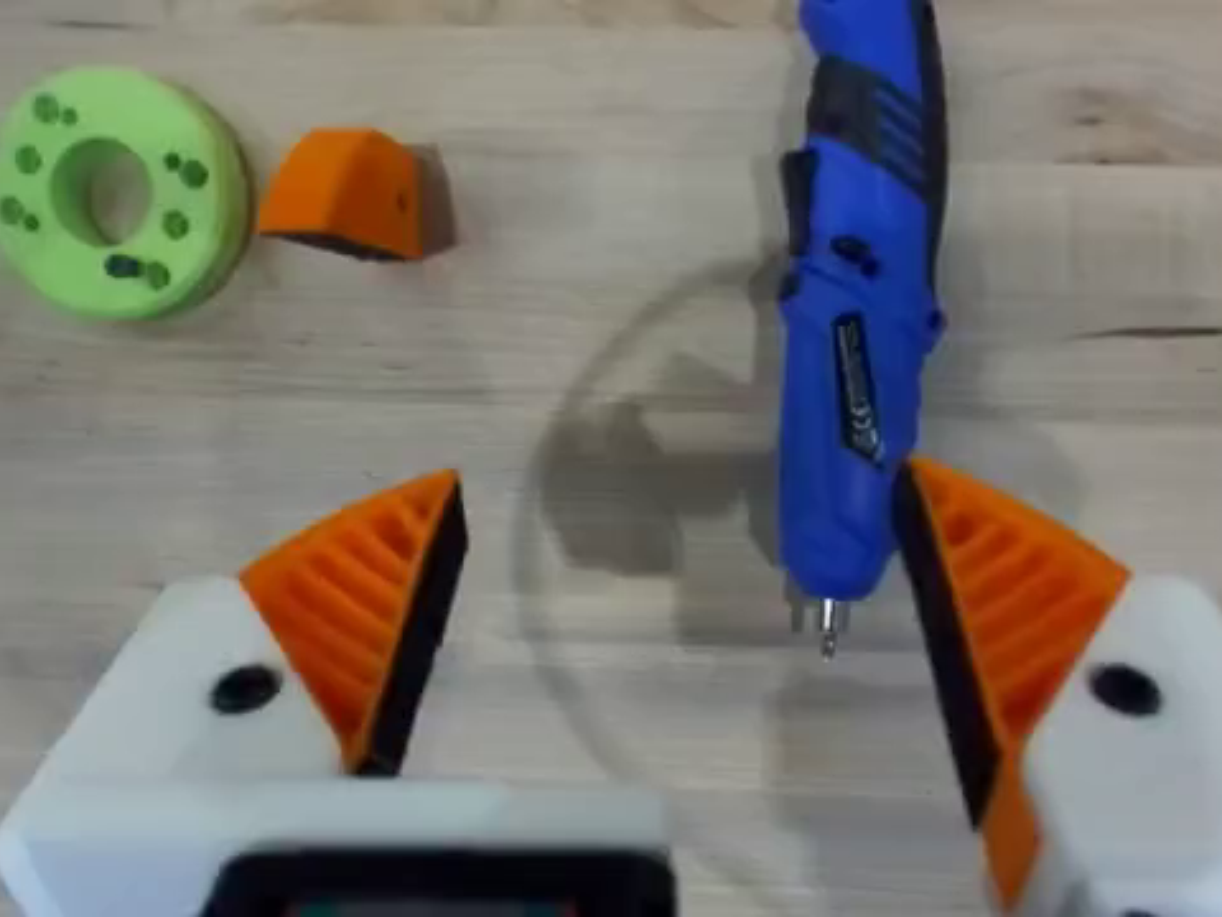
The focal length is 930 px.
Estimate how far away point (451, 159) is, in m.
0.344
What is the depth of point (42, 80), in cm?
35.0
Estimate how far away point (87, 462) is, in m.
0.364
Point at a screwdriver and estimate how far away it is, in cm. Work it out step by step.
Pixel: (856, 304)
Edges: (782, 319), (940, 322)
Size in the image = √((940 − 782)² + (322 − 319)²) = 158 px
True size ≈ 5.3 cm
Depth = focal length × true size ÷ size in the image = 930 × 5.3 ÷ 158 = 31.2 cm
